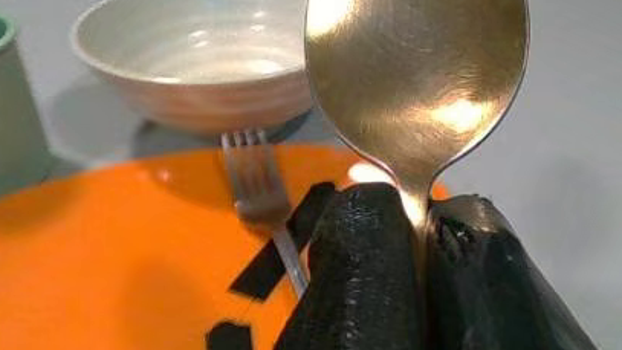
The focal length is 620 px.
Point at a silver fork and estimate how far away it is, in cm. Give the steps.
Location: (262, 204)
Endpoints: (242, 219), (291, 209)
Size in pixels = √((291 − 242)² + (219 − 209)²) = 50 px
True size ≈ 2.2 cm
Distance = focal length × true size ÷ size in pixels = 620 × 2.2 ÷ 50 = 27.3 cm
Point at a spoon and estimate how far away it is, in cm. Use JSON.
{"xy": [417, 17], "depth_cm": 11.6}
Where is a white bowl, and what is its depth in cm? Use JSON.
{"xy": [200, 54], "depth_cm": 37.2}
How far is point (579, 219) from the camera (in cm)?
29.2
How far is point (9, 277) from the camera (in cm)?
24.8
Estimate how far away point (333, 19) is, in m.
0.119
